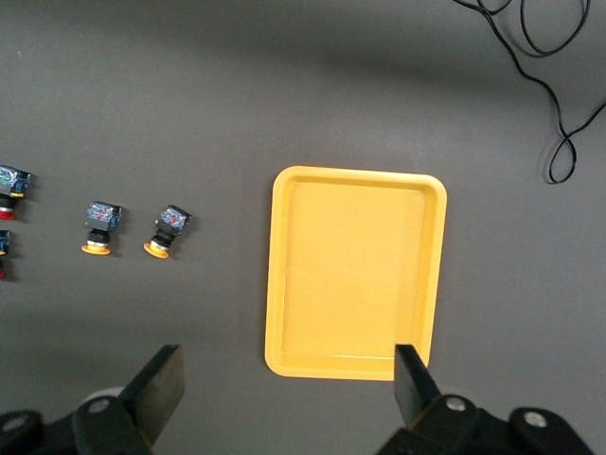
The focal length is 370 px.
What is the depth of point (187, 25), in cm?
54.7
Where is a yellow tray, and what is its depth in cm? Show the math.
Location: (355, 275)
Edge pixels: (346, 378), (361, 171)
Apparent size = √((361 − 346)² + (378 − 171)²) = 208 px
Physical size ≈ 33.3 cm
Depth = focal length × physical size ÷ apparent size = 370 × 33.3 ÷ 208 = 59.2 cm
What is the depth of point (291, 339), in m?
0.607
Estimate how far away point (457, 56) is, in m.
0.561
